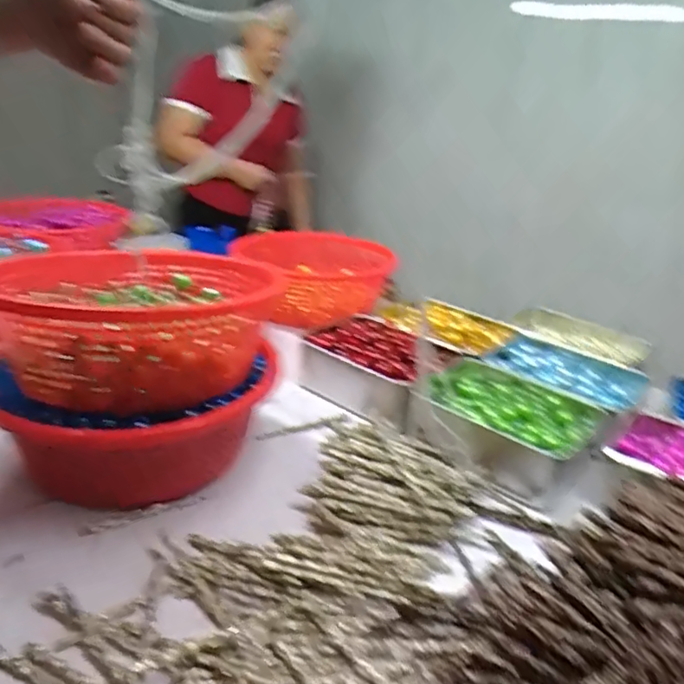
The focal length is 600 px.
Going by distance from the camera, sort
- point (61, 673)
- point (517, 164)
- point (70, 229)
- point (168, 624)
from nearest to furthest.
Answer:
point (61, 673)
point (168, 624)
point (70, 229)
point (517, 164)

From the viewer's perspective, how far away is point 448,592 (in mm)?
620

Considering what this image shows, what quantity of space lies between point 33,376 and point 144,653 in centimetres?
30.7

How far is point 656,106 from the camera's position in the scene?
71.23 inches

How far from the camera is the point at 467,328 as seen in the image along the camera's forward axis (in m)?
1.051

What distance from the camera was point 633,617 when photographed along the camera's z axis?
0.447 meters

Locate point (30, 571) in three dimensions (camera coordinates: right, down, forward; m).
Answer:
(-0.315, 0.231, 0.610)

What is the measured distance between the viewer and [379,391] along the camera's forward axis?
36.02 inches

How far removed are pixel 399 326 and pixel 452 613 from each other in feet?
1.800

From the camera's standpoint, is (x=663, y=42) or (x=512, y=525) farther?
(x=663, y=42)

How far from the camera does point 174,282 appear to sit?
35.00 inches

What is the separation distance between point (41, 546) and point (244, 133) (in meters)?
1.275

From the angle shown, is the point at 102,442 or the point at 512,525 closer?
the point at 102,442

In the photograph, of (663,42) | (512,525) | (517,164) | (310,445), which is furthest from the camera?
(517,164)

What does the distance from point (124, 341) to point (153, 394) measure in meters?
0.071

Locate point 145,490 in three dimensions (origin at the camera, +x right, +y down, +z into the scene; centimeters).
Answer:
(-25.2, 19.0, 77.3)

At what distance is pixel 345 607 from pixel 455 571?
0.136m

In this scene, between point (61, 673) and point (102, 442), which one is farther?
point (102, 442)

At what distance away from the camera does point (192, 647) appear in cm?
52.6

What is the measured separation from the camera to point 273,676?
515 millimetres

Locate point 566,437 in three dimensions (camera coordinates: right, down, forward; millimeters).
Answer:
(300, 128, 807)

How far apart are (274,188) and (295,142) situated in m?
0.234

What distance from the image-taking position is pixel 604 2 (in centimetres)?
165.1
